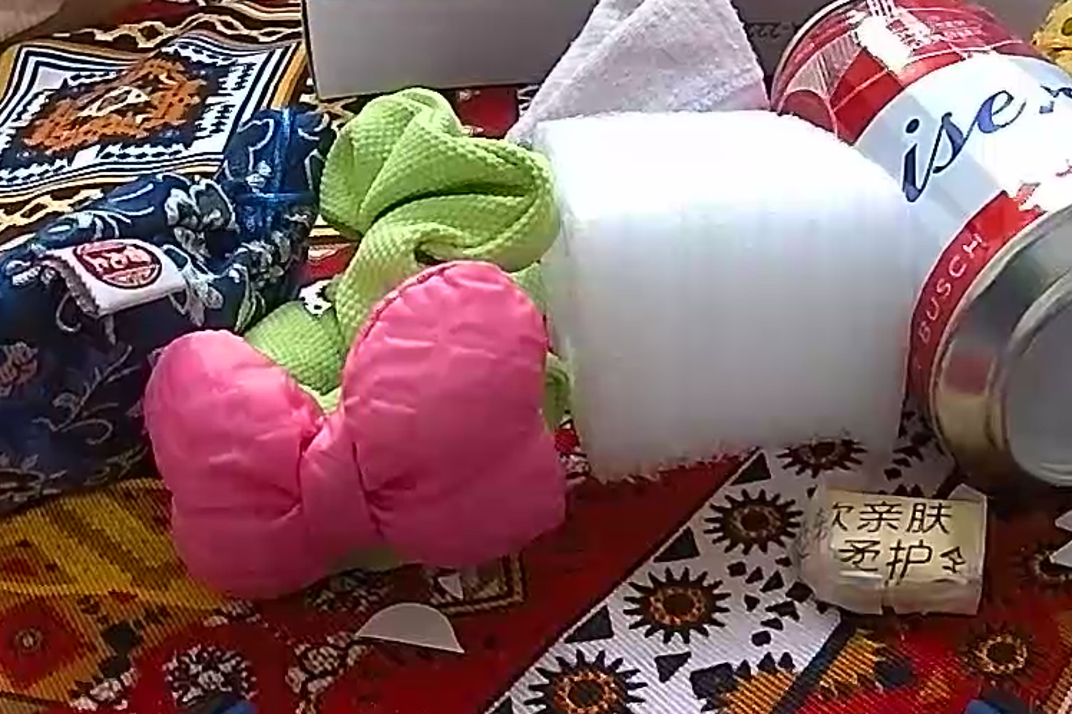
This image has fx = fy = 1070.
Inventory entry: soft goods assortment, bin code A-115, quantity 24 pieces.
Quick check: width of the small wrapped packet at (897,549), in centimetres? Leave out the unit.
Answer: 2.0
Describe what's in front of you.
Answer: A puffy pink bow, a bunched green cloth, a blue floral pouch, a white roll, a small packet with Chinese writing and a red and white can lie on a brightly patterned cloth.
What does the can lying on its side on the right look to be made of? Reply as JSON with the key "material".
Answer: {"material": "metal"}
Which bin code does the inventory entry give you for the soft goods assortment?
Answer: A-115
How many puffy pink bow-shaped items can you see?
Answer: Just one
